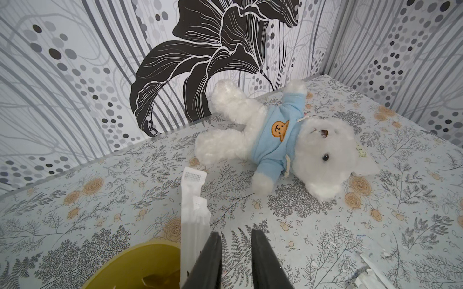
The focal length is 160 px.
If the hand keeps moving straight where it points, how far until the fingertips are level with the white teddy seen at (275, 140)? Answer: 21.5 centimetres
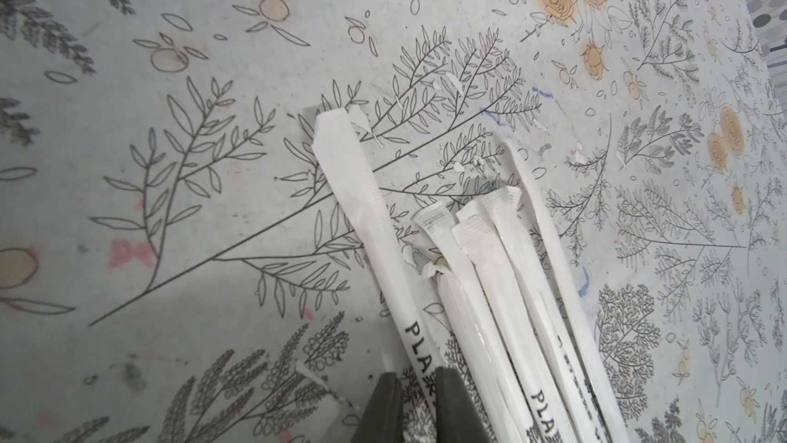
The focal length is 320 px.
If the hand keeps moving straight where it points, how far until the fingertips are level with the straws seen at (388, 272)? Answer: 1.8 centimetres
